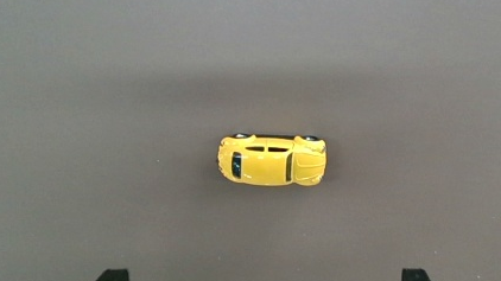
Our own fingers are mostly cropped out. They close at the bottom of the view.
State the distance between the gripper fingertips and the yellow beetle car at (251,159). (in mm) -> roughly 255mm
